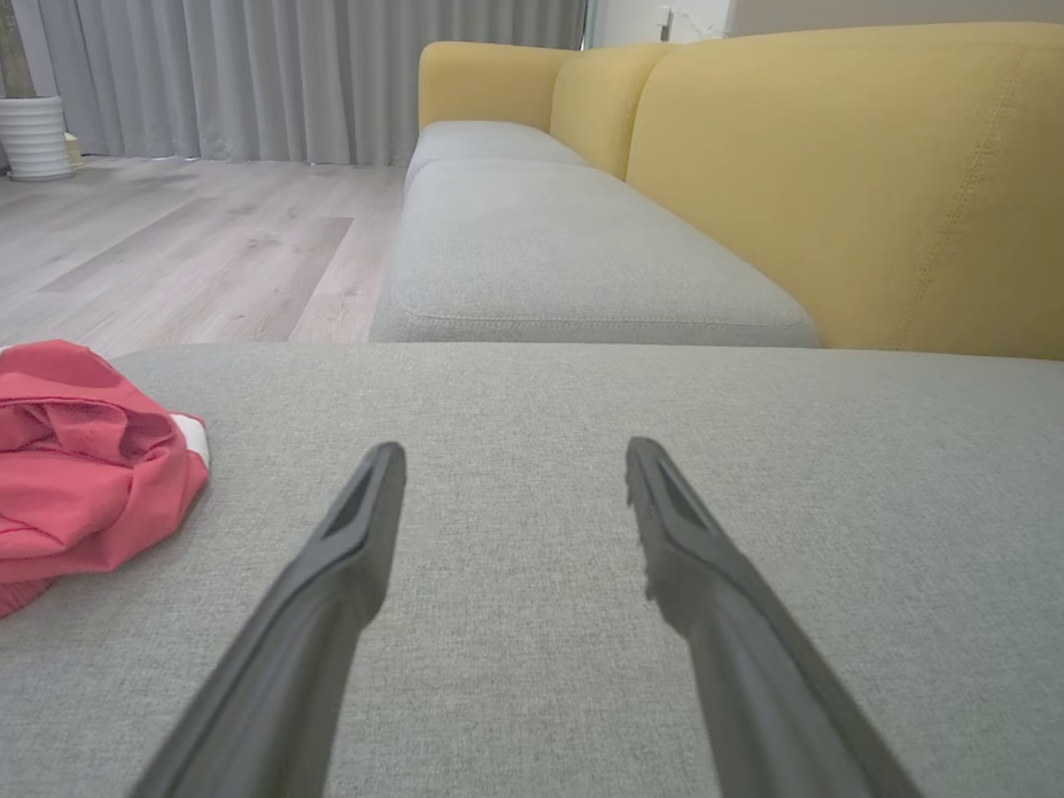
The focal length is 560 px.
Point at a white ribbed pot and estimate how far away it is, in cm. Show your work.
Pixel: (23, 116)
Opposite edges: (1, 141), (64, 131)
Span in the image = √((64 − 1)² + (141 − 131)²) = 64 px
True span ≈ 28.7 cm
Depth = focal length × true span ÷ span in the image = 560 × 28.7 ÷ 64 = 251.1 cm
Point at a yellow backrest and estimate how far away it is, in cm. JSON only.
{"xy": [926, 164], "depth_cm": 60.6}
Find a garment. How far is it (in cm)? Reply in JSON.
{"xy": [33, 478], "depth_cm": 22.7}
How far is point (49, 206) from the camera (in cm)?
227.1
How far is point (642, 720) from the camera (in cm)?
20.5
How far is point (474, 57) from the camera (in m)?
2.565
